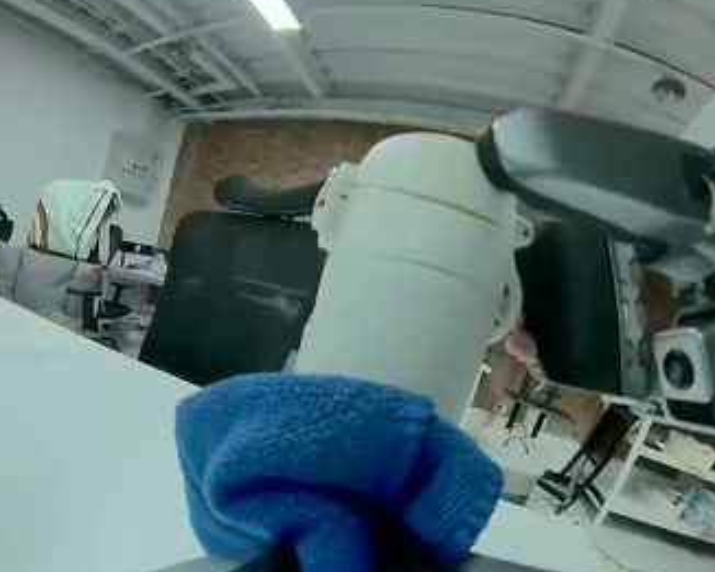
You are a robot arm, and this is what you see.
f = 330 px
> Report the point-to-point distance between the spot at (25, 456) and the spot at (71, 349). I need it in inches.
~11.3 inches
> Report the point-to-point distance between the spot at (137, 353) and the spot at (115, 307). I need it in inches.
~16.9 inches
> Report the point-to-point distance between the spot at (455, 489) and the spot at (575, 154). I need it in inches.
~3.9 inches
